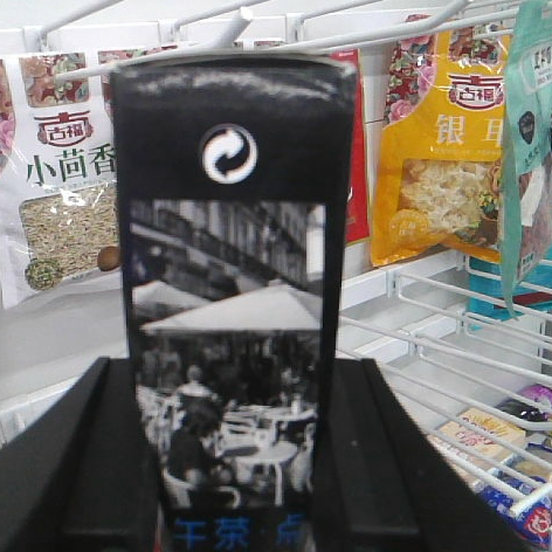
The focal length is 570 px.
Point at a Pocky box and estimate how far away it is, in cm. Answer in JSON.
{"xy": [233, 143], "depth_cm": 7.3}
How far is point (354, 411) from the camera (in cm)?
9.3
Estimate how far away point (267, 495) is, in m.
0.093
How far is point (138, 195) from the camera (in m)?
0.076
